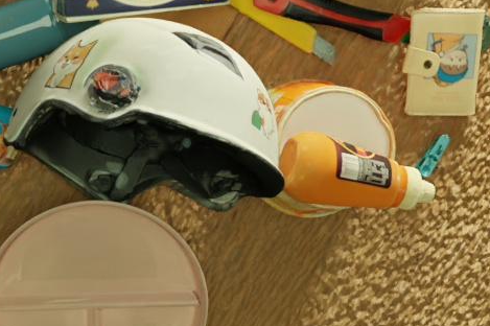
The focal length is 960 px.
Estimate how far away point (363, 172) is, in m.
0.86
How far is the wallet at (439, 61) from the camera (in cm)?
102.9
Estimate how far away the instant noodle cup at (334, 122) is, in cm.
98.2
